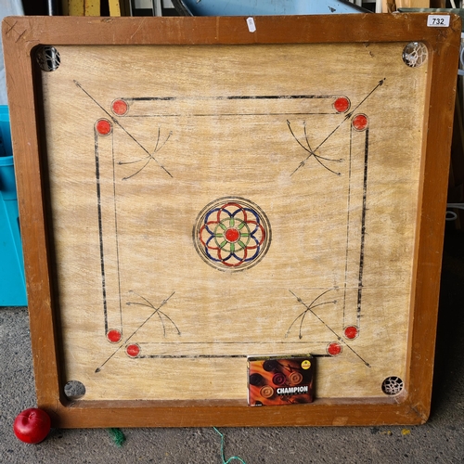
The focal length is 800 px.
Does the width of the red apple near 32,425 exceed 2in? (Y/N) Y
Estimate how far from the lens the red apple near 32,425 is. 63.2in
